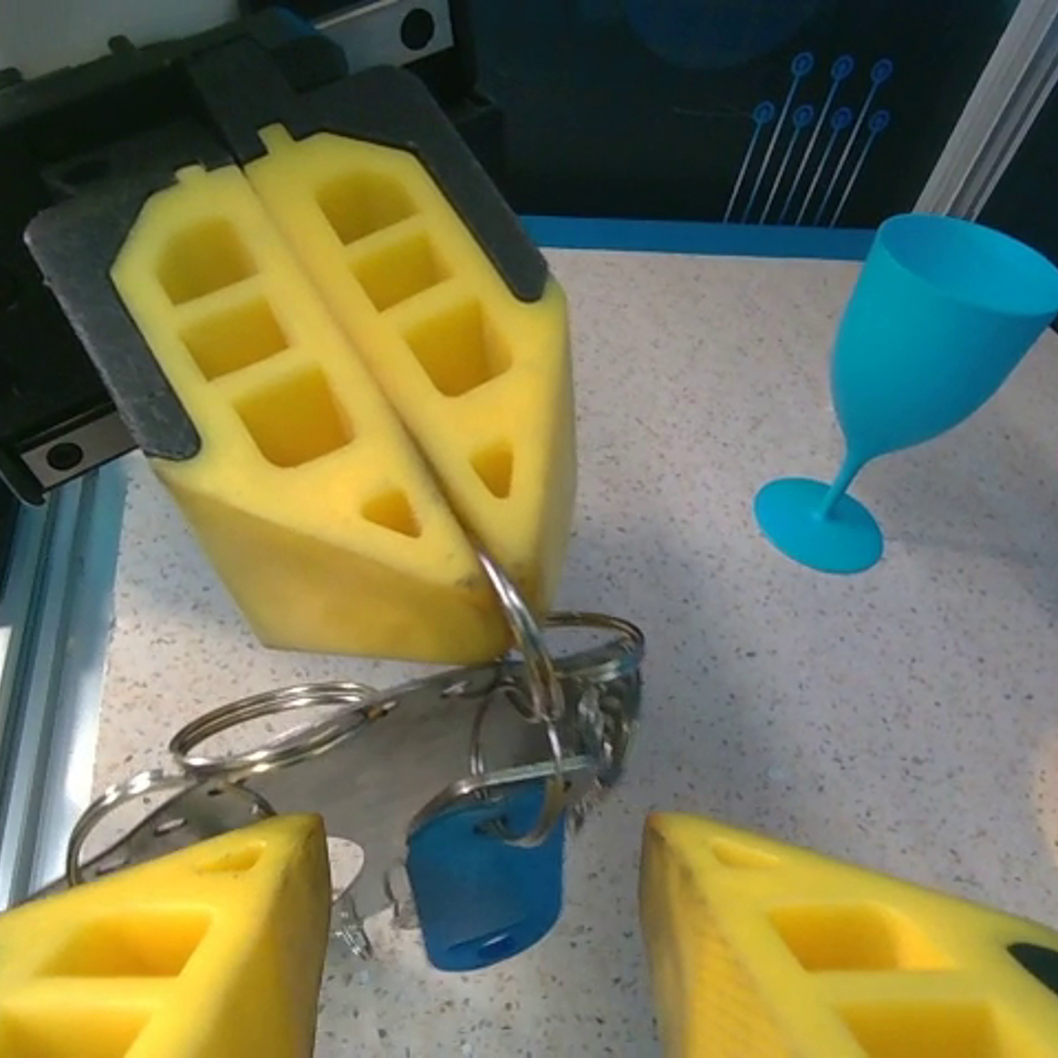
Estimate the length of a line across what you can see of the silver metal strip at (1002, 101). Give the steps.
True span: about 5.7 cm
Endpoints: (974, 86), (1032, 118)
Apparent span = sqrt((1032 - 974)^2 + (118 - 86)^2) = 66 px
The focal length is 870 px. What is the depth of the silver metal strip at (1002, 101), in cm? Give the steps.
Depth = focal length * true span / apparent span = 870 * 5.7 / 66 = 75.1 cm
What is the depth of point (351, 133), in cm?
10.4
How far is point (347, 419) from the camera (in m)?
0.093
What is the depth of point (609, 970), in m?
0.306
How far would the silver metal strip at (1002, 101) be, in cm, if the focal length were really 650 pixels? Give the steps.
Depth = focal length * true span / apparent span = 650 * 5.7 / 66 = 56.1 cm
